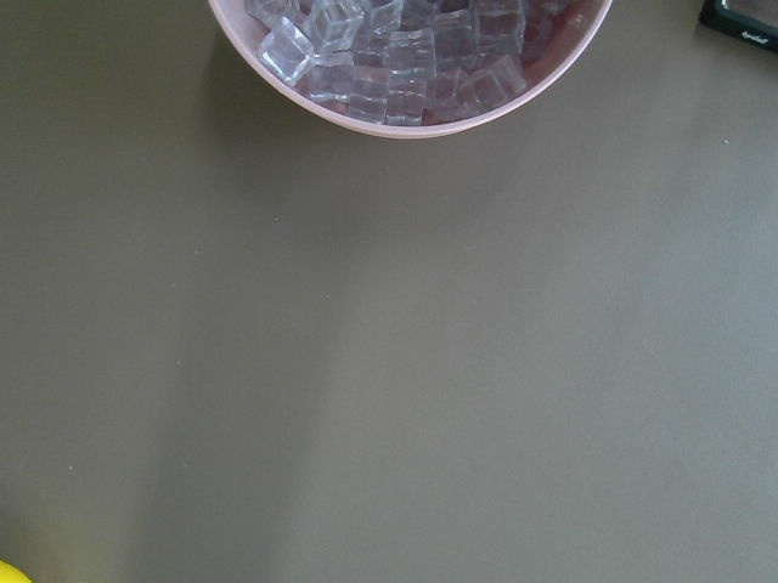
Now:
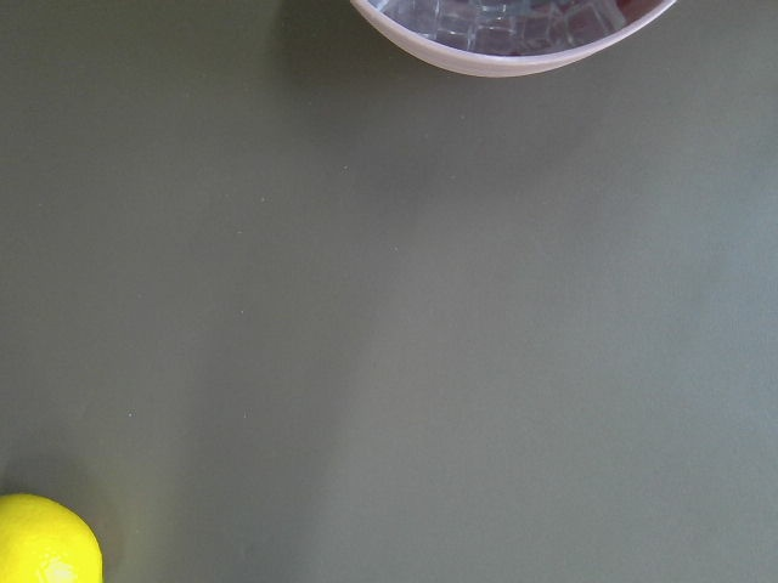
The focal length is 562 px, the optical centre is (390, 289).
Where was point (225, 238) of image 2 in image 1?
[160, 291]
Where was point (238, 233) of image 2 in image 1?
[173, 286]
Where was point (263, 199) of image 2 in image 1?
[196, 253]
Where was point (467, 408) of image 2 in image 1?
[401, 448]
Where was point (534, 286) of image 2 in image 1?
[461, 328]
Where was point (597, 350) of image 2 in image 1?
[523, 388]
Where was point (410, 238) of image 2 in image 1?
[340, 286]
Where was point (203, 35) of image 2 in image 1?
[133, 95]
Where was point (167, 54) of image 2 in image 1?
[97, 113]
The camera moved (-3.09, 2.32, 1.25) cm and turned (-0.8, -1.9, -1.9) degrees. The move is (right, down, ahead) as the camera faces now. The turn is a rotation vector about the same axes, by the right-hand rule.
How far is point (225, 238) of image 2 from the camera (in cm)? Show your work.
Same point in image 1: (160, 291)
Lens distortion: small
Corrected for the turn = (160, 291) rotated by (0.8, 1.9, 1.9) degrees = (182, 276)
Parallax in x = 182 - 225 = -43 px
Pixels from centre = 182 - 390 = -208 px
Depth = (focal length * move right - pixels from centre * move ahead) / parallax = (562 * (-3.09) - (-208) * 1.25) / (-43) = (-1736.58 - (-260)) / (-43) = -1476.58 / (-43) = 34.3 cm
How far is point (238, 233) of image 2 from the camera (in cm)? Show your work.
Same point in image 1: (173, 286)
Lens distortion: small
Corrected for the turn = (173, 286) rotated by (0.8, 1.9, 1.9) degrees = (194, 271)
Parallax in x = 194 - 238 = -44 px
Pixels from centre = 194 - 390 = -196 px
Depth = (focal length * move right - pixels from centre * move ahead) / parallax = (562 * (-3.09) - (-196) * 1.25) / (-44) = (-1736.58 - (-245)) / (-44) = -1491.58 / (-44) = 33.9 cm
